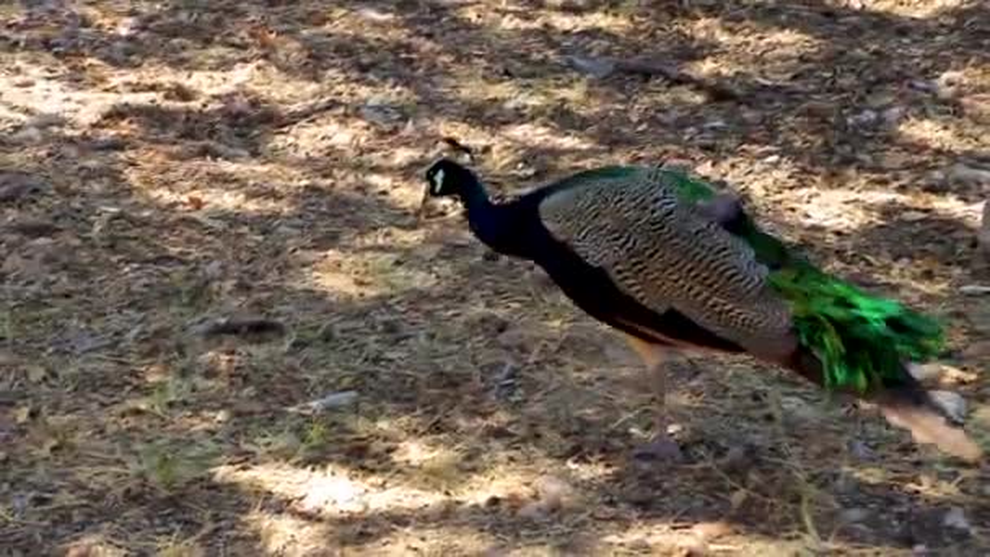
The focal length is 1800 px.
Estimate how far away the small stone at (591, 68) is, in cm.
587.1
